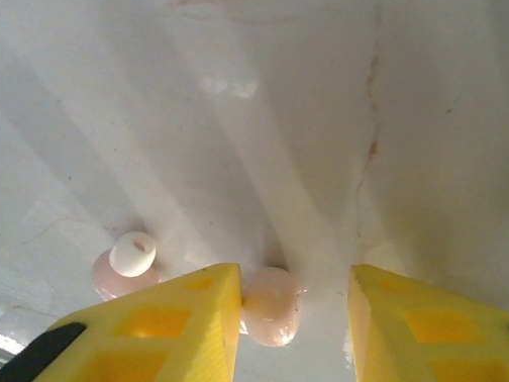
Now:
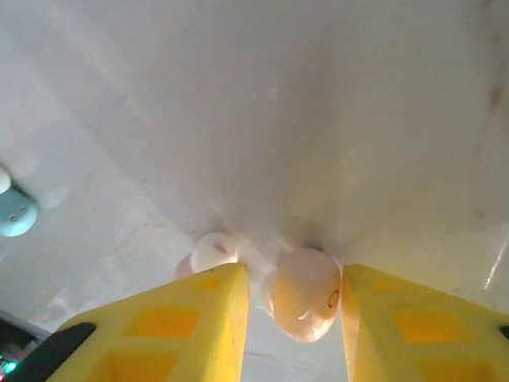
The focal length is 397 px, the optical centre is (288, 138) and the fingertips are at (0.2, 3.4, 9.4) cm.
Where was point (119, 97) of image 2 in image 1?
[53, 100]
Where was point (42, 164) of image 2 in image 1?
out of view
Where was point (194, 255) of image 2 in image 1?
[113, 251]
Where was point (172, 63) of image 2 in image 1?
[112, 79]
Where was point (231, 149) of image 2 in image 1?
[159, 160]
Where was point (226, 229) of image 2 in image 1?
[146, 229]
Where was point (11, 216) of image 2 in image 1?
out of view
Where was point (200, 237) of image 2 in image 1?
[121, 235]
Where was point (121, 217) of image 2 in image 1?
[38, 209]
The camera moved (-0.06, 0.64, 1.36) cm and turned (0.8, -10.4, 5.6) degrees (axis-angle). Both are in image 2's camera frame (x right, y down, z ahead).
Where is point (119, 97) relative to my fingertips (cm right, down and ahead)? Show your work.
Match in image 1: (53, 100)
Lens distortion: small
With the camera's turn undone = (53, 100) rotated by (-0.8, 10.4, -5.6) degrees = (140, 126)
Parallax in y = 126 − 97 = 29 px
Pixels from centre = 126 − 138 = -12 px
Depth = (focal length × move down − pixels from centre × move ahead) / parallax = (397 × 0.64 − (-12) × 1.36) / 29 = (254.08 − (-16.32)) / 29 = 270.4 / 29 = 9.3 cm
Right of the camera = (x − centre x) × depth / focal length = (119 − 288) × 9.3 / 397 = -4.0 cm
Down from the camera = (y − centre y) × depth / focal length = (97 − 138) × 9.3 / 397 = -1.0 cm
Offset = (right, down, depth) − fingertips = (-4.0, -1.0, 9.3) − (0.2, 3.4, 9.4) = (-4.2, -4.4, -0.1) cm
Would the fingertips close on that exact spot? no
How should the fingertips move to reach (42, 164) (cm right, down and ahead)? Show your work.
Match in image 1: out of view, so can't triangulate
Depth by eye ≈ 12.6 cm
Right of the camera = (x − centre x) × depth / focal length = (42 − 288) × 12.6 / 397 = -7.8 cm
Down from the camera = (y − centre y) × depth / focal length = (164 − 138) × 12.6 / 397 = 0.8 cm
Offset = (right, down, depth) − fingertips = (-7.8, 0.8, 12.6) − (0.2, 3.4, 9.4) = (-8.0, -2.6, 3.2) cm
Would the fingertips close on that exact spot? no
